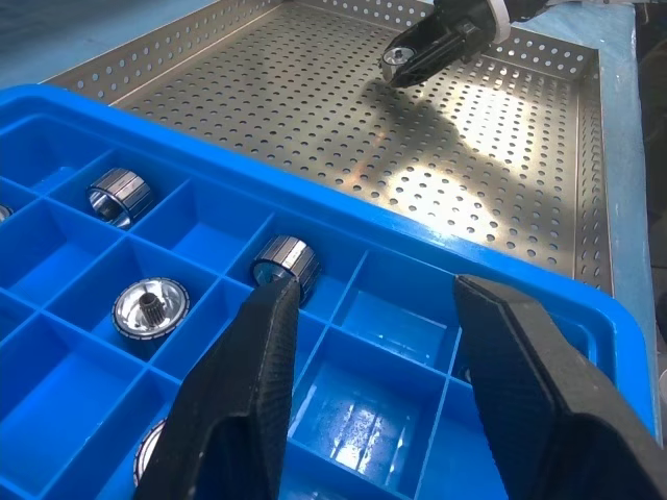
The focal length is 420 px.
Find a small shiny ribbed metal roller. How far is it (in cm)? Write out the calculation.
Location: (286, 255)
Edges: (259, 253), (315, 278)
Size in pixels = sqrt((315 - 259)**2 + (278 - 253)**2) = 61 px
Physical size ~ 3.4 cm
Depth = focal length * physical size / size in pixels = 420 * 3.4 / 61 = 23.4 cm
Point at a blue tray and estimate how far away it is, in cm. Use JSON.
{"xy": [386, 426], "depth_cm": 19.4}
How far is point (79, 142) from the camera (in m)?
0.256
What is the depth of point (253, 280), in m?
0.227
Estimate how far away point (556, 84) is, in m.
0.473
